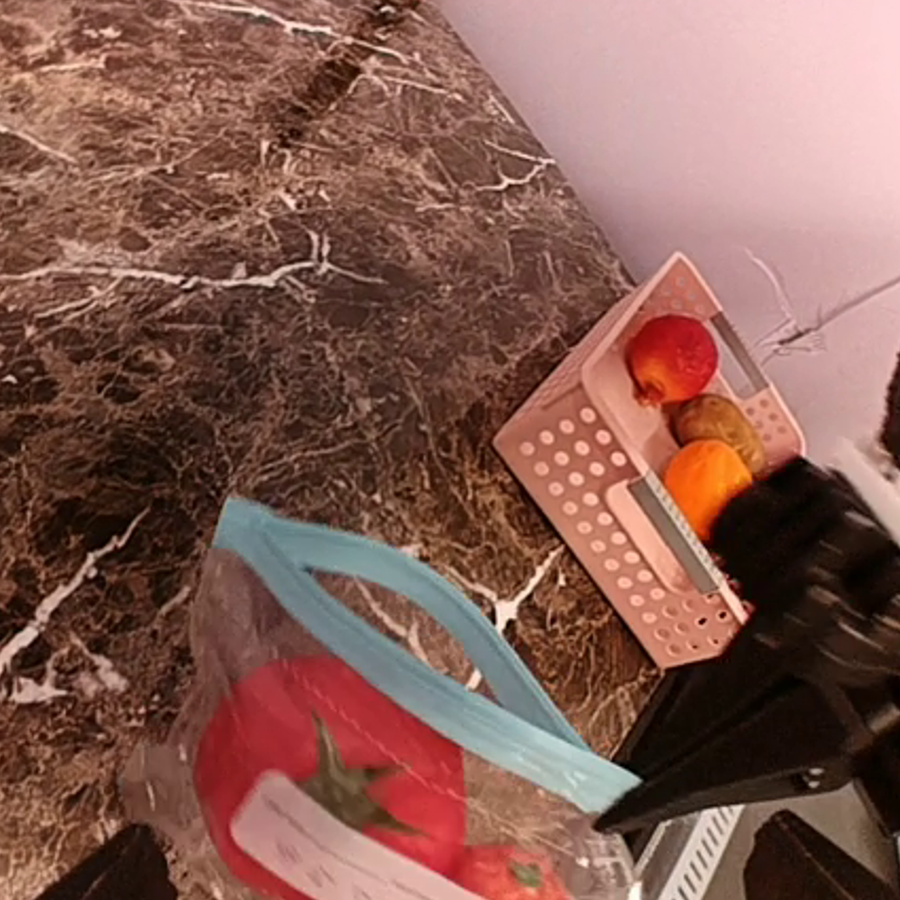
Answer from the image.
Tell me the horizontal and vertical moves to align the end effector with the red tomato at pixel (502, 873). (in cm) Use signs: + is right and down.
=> [+1.2, +7.5]
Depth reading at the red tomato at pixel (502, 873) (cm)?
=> 17.0
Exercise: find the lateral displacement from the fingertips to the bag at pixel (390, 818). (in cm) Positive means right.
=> -1.7
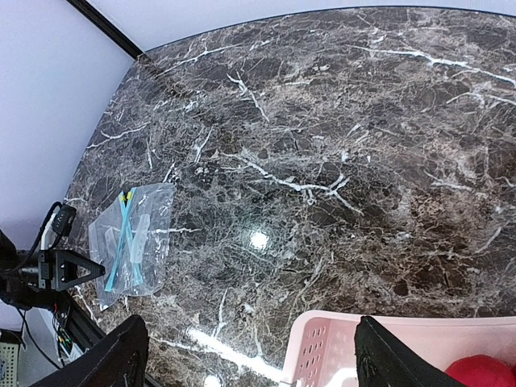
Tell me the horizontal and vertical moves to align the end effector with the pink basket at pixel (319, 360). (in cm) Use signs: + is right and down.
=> [+6.9, +16.6]
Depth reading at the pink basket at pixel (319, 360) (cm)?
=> 23.7
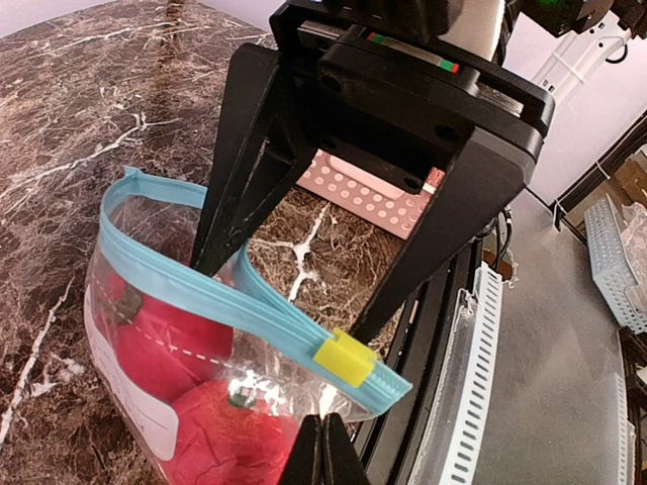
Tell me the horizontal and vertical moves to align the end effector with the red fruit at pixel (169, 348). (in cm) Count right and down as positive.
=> [-4.8, -1.7]
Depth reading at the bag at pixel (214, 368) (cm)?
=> 10.1
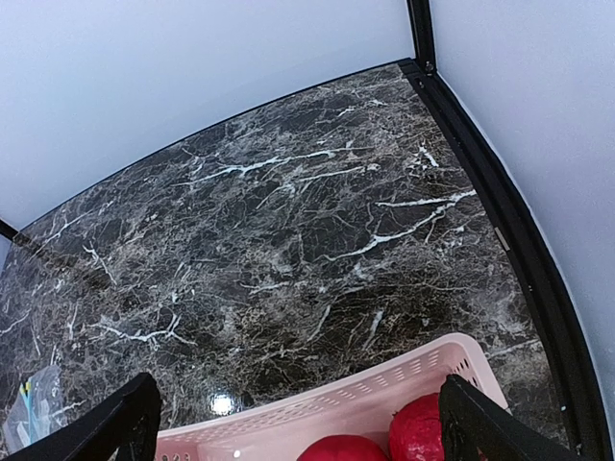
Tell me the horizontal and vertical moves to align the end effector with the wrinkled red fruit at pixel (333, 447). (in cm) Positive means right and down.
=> [+2.5, +14.2]
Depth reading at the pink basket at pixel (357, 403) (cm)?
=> 26.3
